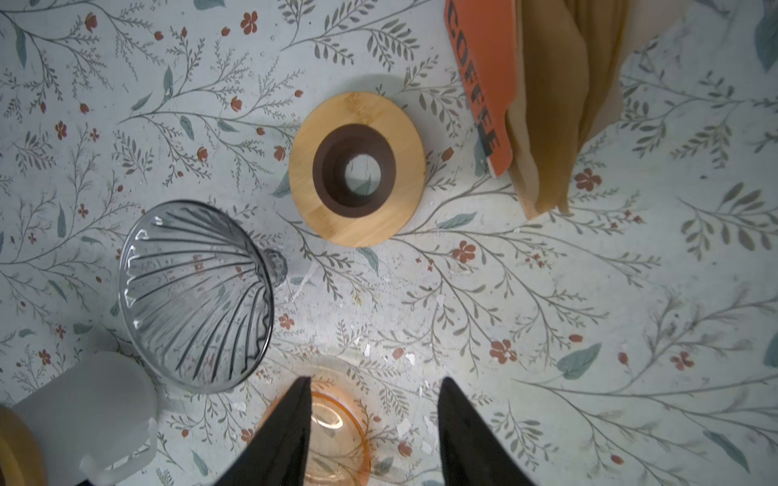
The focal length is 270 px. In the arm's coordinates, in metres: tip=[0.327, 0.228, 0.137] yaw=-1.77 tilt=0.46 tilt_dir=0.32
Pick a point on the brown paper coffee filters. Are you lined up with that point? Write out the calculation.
Brown paper coffee filters: at (559, 105)
Going straight down, the gripper lands at: (410, 292)
Offset right in the image: about 0.068 m
Offset up in the image: about 0.098 m
Image right, in the arm's axes = (cos(yaw), sin(yaw)) = (cos(-1.77), sin(-1.77)) = (-0.198, -0.980)
Image up, in the arm's axes = (-sin(yaw), cos(yaw)) = (0.980, -0.198)
Move = offset right * image right + offset up * image up = 0.068 * (-0.198, -0.980) + 0.098 * (0.980, -0.198) = (0.083, -0.086) m
Target = tip + move = (0.327, 0.228) + (0.083, -0.086) = (0.410, 0.142) m
Distance to move = sqrt(0.083^2 + (-0.086)^2) = 0.120 m
Lined up (within 0.02 m)? 0.120 >= 0.02, so no
